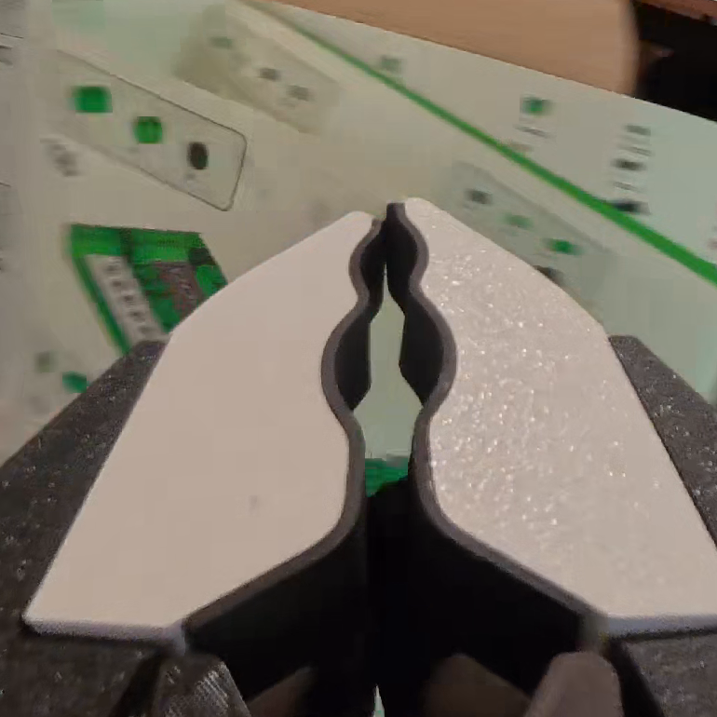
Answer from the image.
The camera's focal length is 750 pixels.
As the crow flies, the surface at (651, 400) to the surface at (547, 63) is 15 centimeters.
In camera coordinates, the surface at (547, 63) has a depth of 20 centimeters.
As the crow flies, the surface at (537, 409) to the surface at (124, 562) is 5 centimeters.
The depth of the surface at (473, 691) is 25 centimeters.
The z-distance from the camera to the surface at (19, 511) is 8 centimeters.
